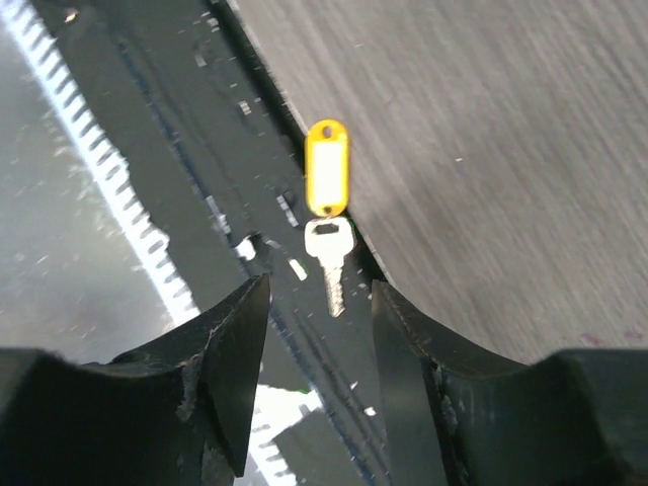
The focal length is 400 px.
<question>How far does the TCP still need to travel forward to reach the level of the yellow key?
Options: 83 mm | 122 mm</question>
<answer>83 mm</answer>
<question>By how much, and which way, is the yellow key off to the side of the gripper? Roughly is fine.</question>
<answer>3 mm to the right.</answer>
